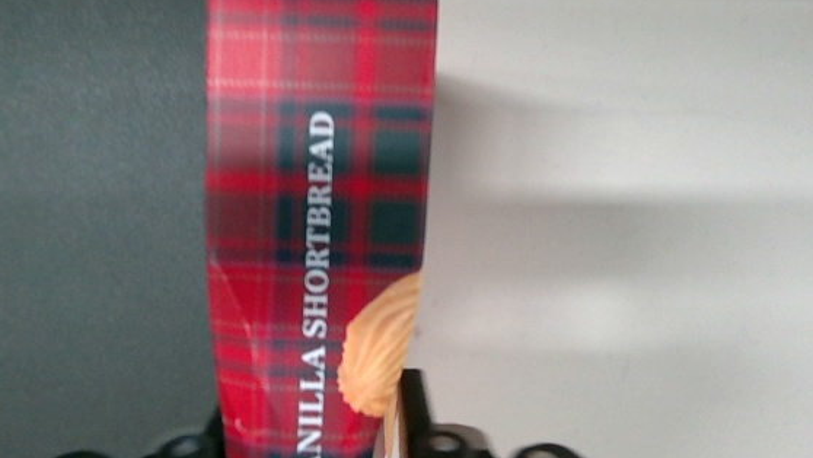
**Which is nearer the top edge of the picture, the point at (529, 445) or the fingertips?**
The fingertips

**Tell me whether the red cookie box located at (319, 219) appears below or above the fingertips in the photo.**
Above

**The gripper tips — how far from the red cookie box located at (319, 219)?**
Around 7.9 centimeters

